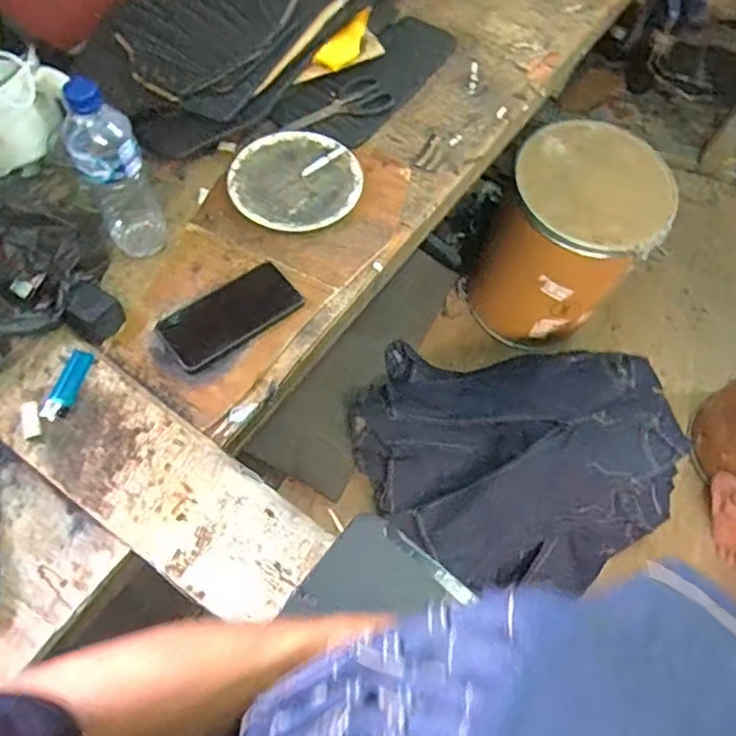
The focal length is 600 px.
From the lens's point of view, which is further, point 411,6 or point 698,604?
point 411,6

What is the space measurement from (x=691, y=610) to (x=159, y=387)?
56.7 centimetres

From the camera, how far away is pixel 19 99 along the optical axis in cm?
72.6

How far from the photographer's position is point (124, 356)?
0.69 m

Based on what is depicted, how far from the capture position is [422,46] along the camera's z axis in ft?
3.21

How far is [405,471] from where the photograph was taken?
1.43 metres

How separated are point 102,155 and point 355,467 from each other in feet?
3.33

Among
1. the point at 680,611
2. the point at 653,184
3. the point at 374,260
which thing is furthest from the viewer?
the point at 653,184

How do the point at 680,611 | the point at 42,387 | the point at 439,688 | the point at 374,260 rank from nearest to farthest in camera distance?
1. the point at 680,611
2. the point at 439,688
3. the point at 42,387
4. the point at 374,260

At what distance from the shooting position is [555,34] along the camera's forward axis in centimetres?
100.2

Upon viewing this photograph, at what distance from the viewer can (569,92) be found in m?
1.98

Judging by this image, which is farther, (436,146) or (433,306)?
(433,306)

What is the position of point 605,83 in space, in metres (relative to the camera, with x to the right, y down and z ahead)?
(0.785, -0.940, 1.993)

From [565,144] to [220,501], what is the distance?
118.4cm

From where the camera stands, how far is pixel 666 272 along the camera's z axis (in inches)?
70.06

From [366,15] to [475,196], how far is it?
94.6 centimetres

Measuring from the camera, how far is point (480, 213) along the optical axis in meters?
1.74

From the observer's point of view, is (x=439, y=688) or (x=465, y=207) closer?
(x=439, y=688)

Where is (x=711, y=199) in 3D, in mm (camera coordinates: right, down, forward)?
(1168, -574, 2051)

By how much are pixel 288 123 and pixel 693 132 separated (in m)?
1.86

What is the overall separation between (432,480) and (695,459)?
27.62 inches

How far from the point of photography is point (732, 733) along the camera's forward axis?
0.772 ft

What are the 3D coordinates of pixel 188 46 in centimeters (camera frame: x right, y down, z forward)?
(-22.9, -40.9, 76.7)
